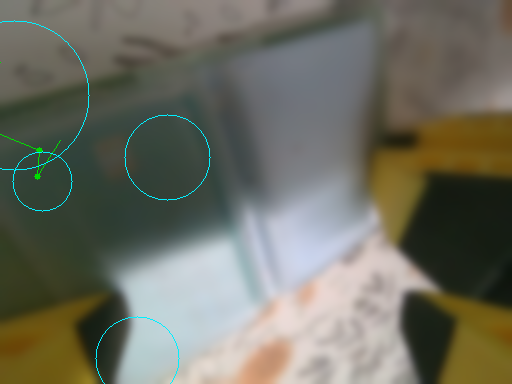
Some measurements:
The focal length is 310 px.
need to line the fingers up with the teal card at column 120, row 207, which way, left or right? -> From what I can see, left.
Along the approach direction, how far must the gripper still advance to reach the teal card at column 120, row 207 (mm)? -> Approx. 10 millimeters.
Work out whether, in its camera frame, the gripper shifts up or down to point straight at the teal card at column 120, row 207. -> Shift up.
